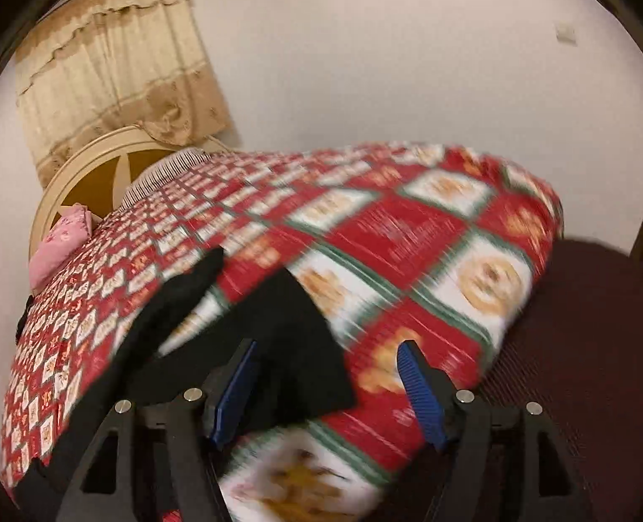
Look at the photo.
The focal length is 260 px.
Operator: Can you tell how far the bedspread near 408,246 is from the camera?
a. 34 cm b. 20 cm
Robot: b
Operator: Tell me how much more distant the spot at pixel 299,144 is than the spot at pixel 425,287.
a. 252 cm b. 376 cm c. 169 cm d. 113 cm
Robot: c
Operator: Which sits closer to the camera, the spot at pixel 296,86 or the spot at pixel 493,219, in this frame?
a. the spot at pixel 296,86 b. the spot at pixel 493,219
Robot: b
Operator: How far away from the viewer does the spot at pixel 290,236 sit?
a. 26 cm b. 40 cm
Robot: a
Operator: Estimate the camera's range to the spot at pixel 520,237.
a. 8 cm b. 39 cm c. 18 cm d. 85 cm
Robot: c
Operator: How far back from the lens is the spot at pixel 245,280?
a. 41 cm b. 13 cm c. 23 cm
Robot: c
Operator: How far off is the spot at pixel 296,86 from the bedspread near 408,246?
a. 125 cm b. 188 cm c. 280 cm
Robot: b
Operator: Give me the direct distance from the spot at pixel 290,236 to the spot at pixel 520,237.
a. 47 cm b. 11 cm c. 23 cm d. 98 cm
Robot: c
